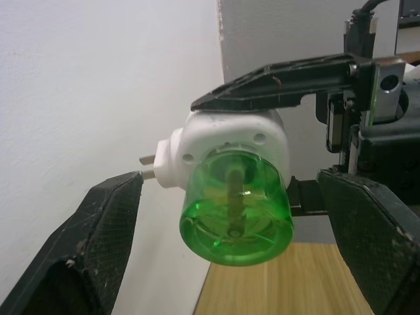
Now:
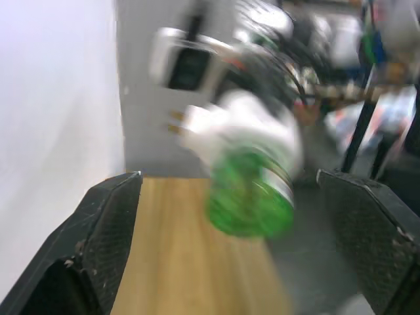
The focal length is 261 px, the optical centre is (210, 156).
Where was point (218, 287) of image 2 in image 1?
out of view
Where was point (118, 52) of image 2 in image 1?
hidden
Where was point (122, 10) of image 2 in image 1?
[232, 68]
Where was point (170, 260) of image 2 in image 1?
out of view
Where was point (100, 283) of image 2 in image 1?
on the gripper
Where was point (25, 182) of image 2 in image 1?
[137, 255]
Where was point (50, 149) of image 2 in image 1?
[162, 216]
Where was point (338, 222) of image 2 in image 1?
on the gripper
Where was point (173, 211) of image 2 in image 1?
[292, 288]
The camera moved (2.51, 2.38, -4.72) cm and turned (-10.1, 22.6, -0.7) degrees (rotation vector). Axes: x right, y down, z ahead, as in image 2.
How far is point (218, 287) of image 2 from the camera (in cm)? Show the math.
In image 1: out of view, so can't triangulate
Estimated depth ≈ 33.9 cm
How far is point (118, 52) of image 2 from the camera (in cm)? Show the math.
In image 1: hidden, so can't triangulate
Estimated depth ≈ 57.6 cm
